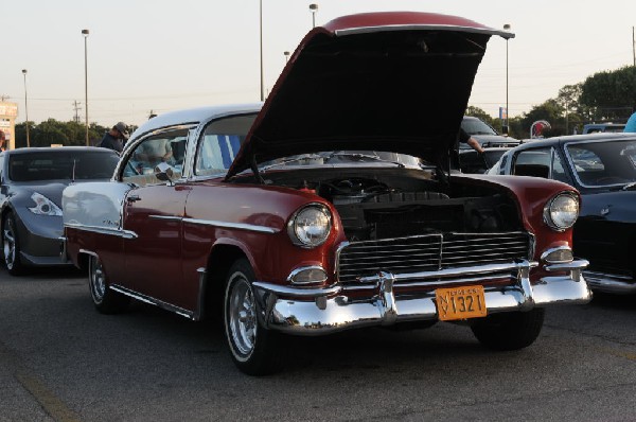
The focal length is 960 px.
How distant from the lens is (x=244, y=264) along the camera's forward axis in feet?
17.6

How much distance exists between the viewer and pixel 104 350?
20.5 ft

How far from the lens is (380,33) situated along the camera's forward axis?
5367 mm

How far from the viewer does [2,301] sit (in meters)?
8.55

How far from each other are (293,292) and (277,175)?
1260 millimetres

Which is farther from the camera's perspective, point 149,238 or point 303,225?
point 149,238

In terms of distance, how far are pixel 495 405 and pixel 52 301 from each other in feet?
16.5

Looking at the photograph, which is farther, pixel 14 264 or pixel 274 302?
pixel 14 264

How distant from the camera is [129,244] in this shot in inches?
271

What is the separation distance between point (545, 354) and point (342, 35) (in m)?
2.32

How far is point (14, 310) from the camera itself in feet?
26.3

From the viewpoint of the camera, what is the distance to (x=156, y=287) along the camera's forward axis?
21.3 ft

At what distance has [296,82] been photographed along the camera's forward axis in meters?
5.41

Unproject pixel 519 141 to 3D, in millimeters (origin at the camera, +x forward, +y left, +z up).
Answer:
(19531, -4127, 1419)

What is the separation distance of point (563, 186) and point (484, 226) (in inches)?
21.1

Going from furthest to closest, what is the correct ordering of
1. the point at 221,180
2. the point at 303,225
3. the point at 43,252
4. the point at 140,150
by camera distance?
the point at 43,252, the point at 140,150, the point at 221,180, the point at 303,225

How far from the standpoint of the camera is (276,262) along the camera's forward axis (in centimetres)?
500

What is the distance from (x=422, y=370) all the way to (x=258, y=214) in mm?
1326

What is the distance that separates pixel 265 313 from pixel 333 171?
4.67 ft

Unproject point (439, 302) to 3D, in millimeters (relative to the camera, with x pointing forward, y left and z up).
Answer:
(5078, -645, -487)

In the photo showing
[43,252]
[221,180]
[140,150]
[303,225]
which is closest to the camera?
[303,225]

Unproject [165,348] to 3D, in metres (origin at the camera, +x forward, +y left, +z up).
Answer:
(6.29, 1.00, -0.90)

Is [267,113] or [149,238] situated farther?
[149,238]
